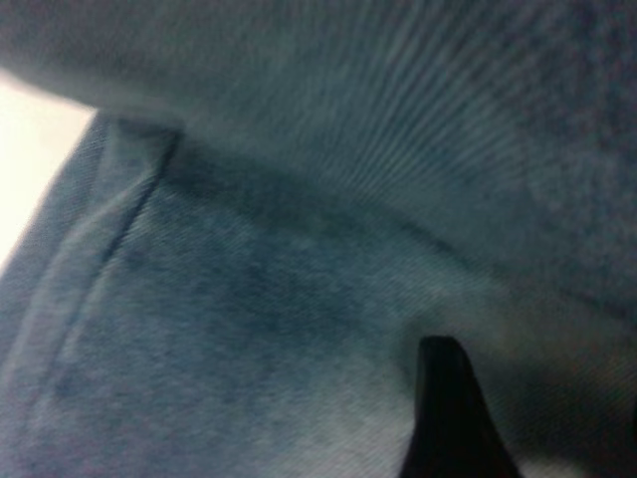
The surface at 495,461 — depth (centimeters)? About 8.2 cm from the camera.
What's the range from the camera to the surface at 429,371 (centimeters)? Roughly 10.9 cm from the viewpoint.
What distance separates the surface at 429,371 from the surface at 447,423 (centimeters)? Estimated: 1.8 cm.
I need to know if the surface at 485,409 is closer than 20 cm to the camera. yes
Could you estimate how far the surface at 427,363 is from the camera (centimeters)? Close to 11.4 cm.
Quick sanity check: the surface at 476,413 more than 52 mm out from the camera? yes
